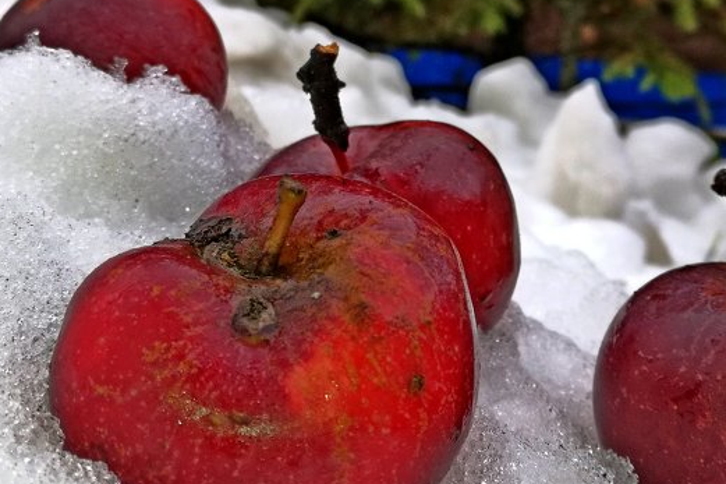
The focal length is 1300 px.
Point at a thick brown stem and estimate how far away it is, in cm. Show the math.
Pixel: (326, 101)
Endpoints: (315, 45), (342, 173)
Apparent size = √((342 − 315)² + (173 − 45)²) = 131 px
Physical size ≈ 1.8 cm
Distance from the camera = focal length × physical size ÷ apparent size = 1300 × 1.8 ÷ 131 = 17.9 cm
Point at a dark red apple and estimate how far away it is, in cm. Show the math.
Pixel: (276, 360)
Endpoints: (50, 389), (473, 336)
Apparent size = √((473 − 50)² + (389 − 336)²) = 426 px
Physical size ≈ 4.8 cm
Distance from the camera = focal length × physical size ÷ apparent size = 1300 × 4.8 ÷ 426 = 14.6 cm
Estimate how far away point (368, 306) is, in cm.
14.6
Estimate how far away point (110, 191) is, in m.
0.187
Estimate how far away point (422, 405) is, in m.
0.145
